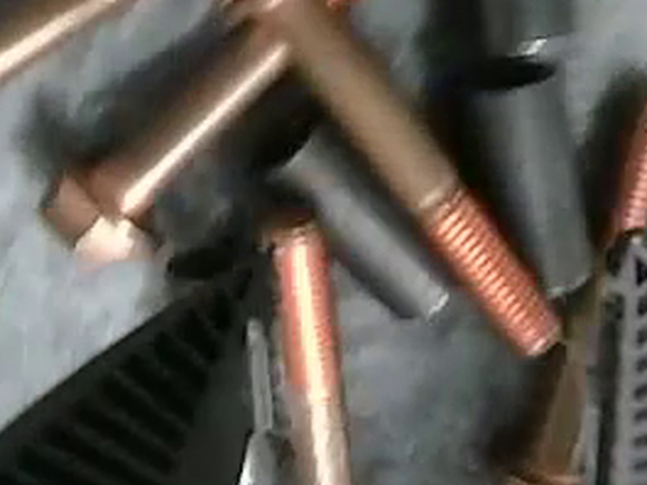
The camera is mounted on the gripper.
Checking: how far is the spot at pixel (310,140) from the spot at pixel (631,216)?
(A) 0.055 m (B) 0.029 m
A
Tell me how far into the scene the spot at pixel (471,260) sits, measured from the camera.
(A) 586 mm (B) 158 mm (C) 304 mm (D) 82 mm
B
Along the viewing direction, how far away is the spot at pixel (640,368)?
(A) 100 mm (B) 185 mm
A
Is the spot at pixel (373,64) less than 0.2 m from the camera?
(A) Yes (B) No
A
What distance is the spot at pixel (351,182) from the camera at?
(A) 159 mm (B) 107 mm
A
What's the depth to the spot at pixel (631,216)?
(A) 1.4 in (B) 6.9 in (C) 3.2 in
B
